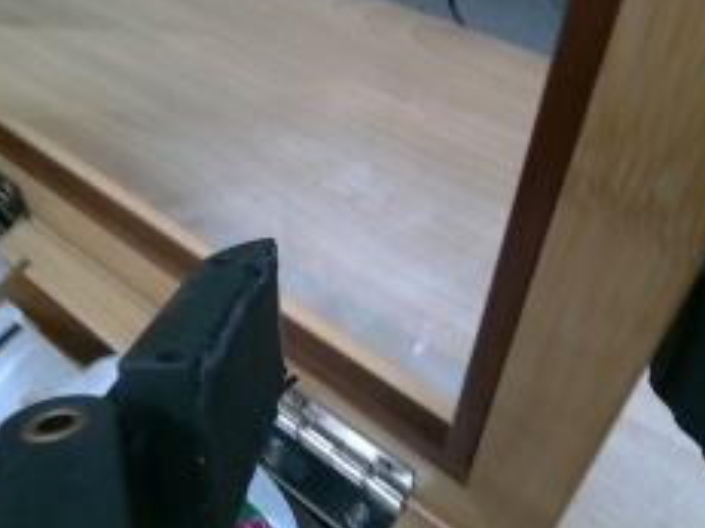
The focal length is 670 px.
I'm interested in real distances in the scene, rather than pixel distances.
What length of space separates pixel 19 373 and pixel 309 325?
0.091 metres

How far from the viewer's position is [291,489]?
149 millimetres

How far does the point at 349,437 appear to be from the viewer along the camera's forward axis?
146 mm

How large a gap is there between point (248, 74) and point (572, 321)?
0.886 feet

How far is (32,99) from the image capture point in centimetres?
33.8

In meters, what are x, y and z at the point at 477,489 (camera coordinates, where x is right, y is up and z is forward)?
(0.024, -0.043, 0.125)

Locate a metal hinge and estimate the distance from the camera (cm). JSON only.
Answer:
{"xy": [337, 456], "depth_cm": 14.8}

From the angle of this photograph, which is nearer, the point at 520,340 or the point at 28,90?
the point at 520,340

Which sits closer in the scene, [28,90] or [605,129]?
[605,129]

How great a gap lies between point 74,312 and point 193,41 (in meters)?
0.210

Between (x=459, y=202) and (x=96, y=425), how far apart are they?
217 mm

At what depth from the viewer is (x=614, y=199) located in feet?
0.240

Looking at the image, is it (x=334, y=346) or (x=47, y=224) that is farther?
(x=47, y=224)

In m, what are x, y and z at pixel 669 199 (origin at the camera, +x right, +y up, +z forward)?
(0.029, 0.006, 0.058)

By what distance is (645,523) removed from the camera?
7.75 inches

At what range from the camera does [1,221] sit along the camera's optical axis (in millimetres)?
199

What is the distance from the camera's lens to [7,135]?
0.196m

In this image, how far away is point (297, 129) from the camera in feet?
0.991
